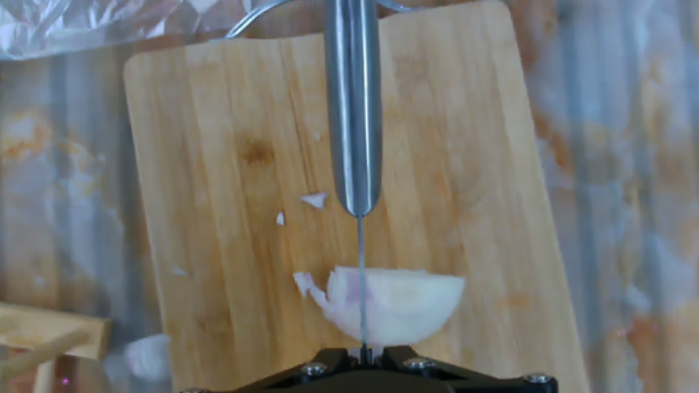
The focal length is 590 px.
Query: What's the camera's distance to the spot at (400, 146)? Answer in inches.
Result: 14.0 inches
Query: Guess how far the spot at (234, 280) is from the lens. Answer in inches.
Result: 13.7 inches
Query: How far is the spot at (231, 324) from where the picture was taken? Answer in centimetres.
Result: 34.6 centimetres
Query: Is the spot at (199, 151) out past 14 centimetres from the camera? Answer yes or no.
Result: Yes
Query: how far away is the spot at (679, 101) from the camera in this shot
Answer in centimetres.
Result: 37.7 centimetres
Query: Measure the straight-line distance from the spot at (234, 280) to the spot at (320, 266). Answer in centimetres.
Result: 5.1 centimetres
